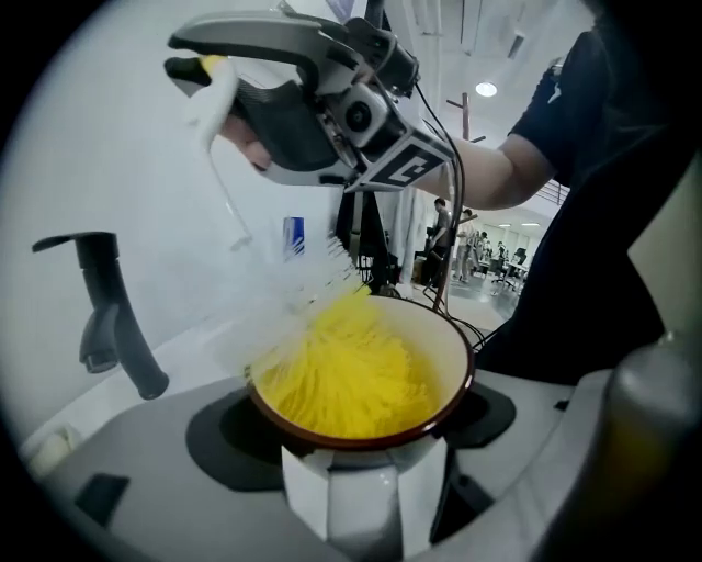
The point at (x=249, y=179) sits 27.3 centimetres from the camera.
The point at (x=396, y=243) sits 102.8 centimetres from the camera.
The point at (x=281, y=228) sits 39.1 centimetres from the camera.
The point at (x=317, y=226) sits 51.9 centimetres from the camera.
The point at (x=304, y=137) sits 7.6 centimetres from the camera.
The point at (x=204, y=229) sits 21.8 centimetres from the camera.
